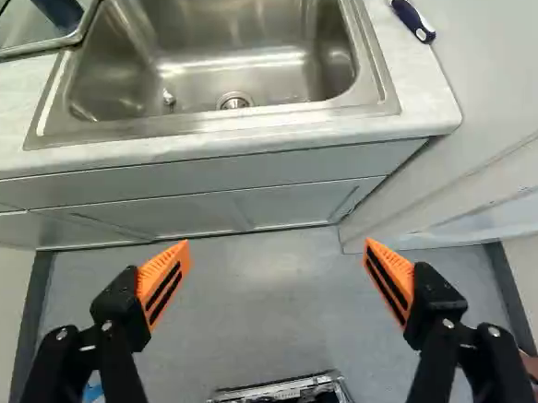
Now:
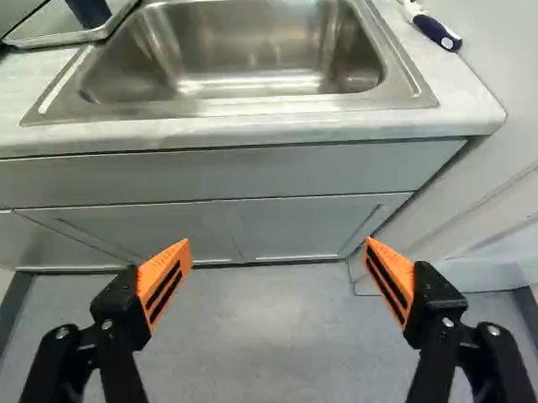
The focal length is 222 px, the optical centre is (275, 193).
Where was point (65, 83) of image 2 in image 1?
[54, 98]
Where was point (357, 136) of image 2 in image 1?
[328, 142]
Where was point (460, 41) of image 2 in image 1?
[434, 34]
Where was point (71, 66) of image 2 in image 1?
[55, 78]
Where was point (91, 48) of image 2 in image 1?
[69, 54]
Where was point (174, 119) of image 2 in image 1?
[163, 137]
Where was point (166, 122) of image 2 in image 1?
[156, 140]
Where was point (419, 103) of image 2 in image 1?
[384, 110]
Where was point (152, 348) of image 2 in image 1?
[170, 305]
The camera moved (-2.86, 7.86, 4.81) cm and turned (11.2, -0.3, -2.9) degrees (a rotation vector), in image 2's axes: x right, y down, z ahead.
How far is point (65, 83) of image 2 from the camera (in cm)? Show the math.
Match in image 1: (54, 98)
Lens distortion: small
Corrected for the turn = (54, 98) rotated by (-11.2, 0.3, 2.9) degrees = (74, 136)
Parallax in y = 136 - 83 = 53 px
Pixels from centre = 136 - 193 = -57 px
Depth = (focal length × move down - pixels from centre × move ahead) / parallax = (222 × 7.86 - (-57) × 4.81) / 53 = (1744.92 - (-274.17)) / 53 = 2019.09 / 53 = 38.1 cm
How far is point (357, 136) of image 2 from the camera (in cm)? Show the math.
Match in image 1: (328, 142)
Lens distortion: small
Corrected for the turn = (328, 142) rotated by (-11.2, 0.3, 2.9) degrees = (329, 189)
Parallax in y = 189 - 136 = 53 px
Pixels from centre = 189 - 193 = -4 px
Depth = (focal length × move down - pixels from centre × move ahead) / parallax = (222 × 7.86 - (-4) × 4.81) / 53 = (1744.92 - (-19.24)) / 53 = 1764.16 / 53 = 33.3 cm
